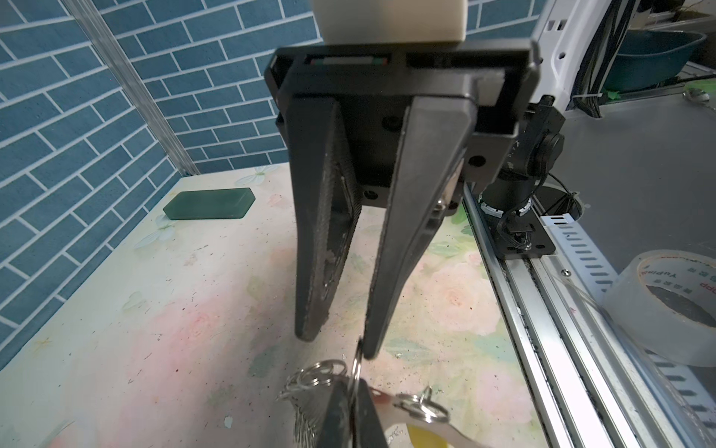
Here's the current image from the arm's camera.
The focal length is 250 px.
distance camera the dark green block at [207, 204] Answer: 536 mm
